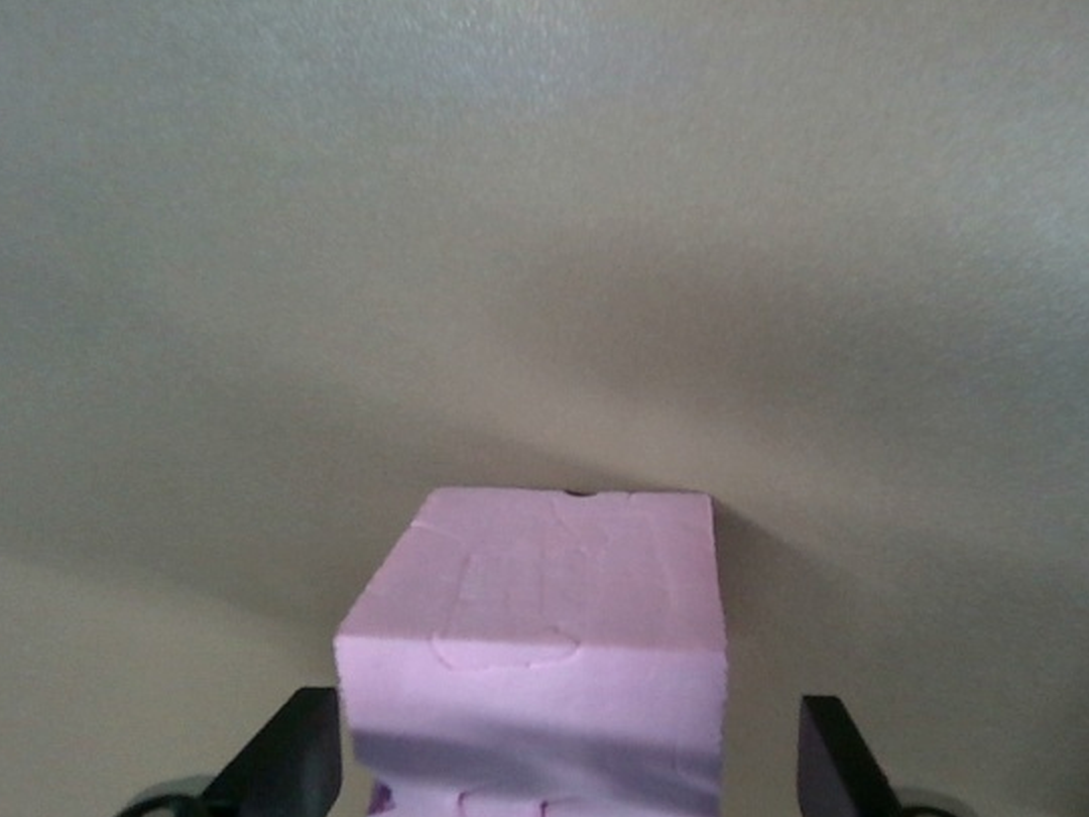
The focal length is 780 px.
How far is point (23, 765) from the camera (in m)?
0.219
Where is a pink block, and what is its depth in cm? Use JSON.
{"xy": [541, 670], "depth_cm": 12.1}
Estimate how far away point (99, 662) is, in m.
0.204
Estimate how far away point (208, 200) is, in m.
0.159
